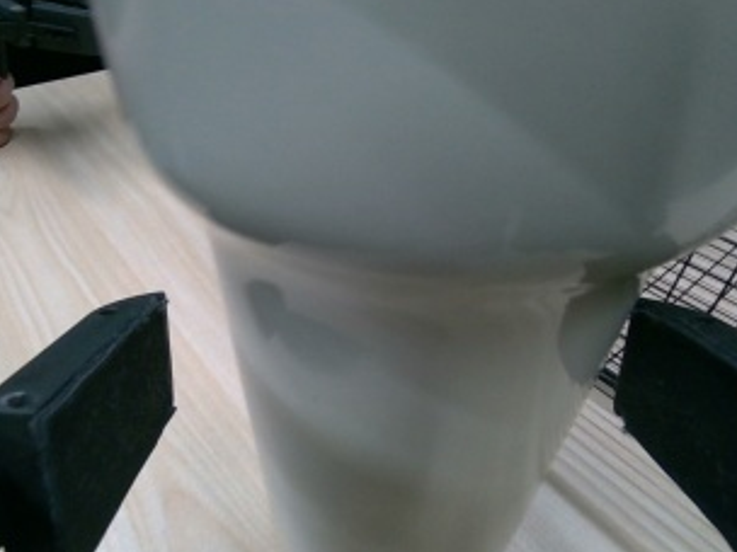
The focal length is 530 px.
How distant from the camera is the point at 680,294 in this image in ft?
0.870

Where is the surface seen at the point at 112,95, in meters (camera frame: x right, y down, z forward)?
(-0.223, -0.158, 0.446)

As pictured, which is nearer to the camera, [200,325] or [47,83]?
[200,325]

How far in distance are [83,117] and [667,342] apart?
17.68 inches

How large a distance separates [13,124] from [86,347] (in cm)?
42.8

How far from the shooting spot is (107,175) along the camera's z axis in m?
0.340

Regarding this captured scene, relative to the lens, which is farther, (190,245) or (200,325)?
(190,245)

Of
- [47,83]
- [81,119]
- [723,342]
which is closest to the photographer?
[723,342]

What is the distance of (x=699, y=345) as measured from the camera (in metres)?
0.076

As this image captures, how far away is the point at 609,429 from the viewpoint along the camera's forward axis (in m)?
0.205

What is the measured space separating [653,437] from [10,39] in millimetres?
362

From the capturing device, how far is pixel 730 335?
78 millimetres

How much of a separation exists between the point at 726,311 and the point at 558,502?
14.4cm

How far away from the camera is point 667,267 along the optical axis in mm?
281

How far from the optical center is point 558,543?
171mm

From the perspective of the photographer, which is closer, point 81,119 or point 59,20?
point 59,20

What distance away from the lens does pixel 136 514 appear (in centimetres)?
17.1

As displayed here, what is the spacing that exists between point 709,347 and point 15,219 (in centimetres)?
34.3

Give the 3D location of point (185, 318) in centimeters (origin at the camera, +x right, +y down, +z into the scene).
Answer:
(-8.6, 2.0, 24.2)

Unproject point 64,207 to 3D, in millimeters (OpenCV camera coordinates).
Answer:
(-186, -42, 310)

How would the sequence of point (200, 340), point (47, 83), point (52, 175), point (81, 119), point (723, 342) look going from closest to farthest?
point (723, 342) < point (200, 340) < point (52, 175) < point (81, 119) < point (47, 83)

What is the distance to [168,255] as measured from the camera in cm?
27.8

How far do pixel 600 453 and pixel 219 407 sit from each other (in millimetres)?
145
